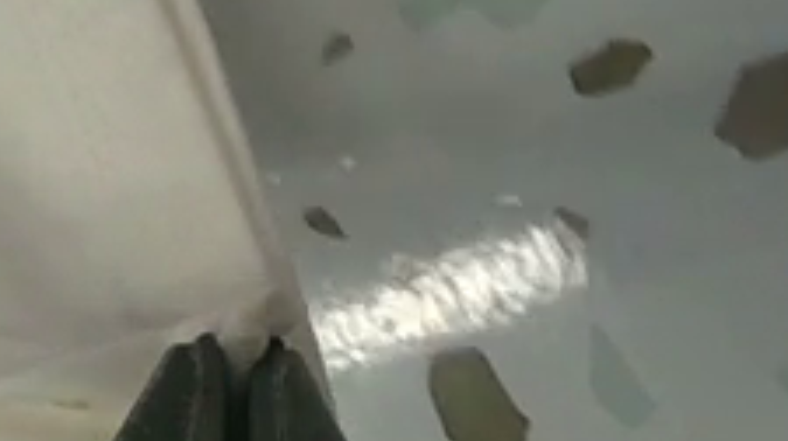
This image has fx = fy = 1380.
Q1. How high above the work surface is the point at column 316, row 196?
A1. around 0.0 centimeters

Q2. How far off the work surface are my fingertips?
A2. around 4.7 centimeters

